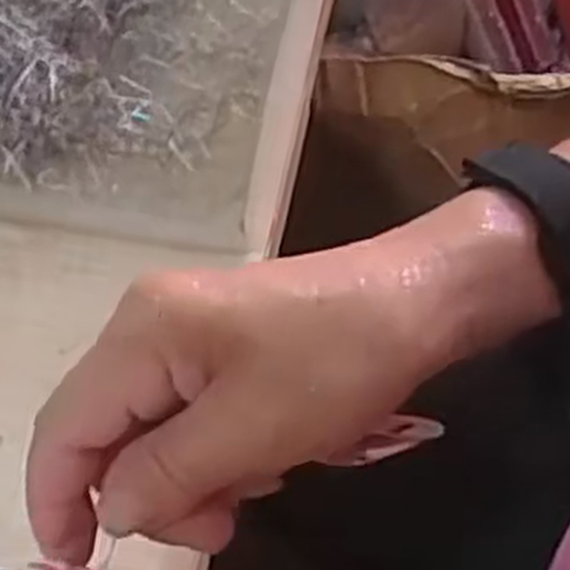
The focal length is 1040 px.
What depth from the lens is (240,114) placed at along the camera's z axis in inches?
16.15

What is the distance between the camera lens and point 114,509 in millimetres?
276

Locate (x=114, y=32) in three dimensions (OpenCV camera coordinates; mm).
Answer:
(-69, -103, 417)

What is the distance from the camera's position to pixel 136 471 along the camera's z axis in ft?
0.894

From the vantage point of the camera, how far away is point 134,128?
0.404 meters

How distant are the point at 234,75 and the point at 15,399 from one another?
15.1 cm

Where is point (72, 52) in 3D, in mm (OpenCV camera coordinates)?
(-85, -93, 412)

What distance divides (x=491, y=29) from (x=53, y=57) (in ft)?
1.487

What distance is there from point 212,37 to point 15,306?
13.3 cm

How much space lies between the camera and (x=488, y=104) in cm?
52.9

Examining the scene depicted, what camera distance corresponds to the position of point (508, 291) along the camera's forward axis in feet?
0.946

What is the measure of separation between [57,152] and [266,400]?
177 mm

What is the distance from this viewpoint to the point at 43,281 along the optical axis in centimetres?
39.3

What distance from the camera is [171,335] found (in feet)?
0.849

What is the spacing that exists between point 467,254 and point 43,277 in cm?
18.1

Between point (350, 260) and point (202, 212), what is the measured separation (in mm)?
122

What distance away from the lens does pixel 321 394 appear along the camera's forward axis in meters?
0.261

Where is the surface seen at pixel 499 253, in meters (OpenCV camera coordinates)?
(0.059, -0.009, 0.284)
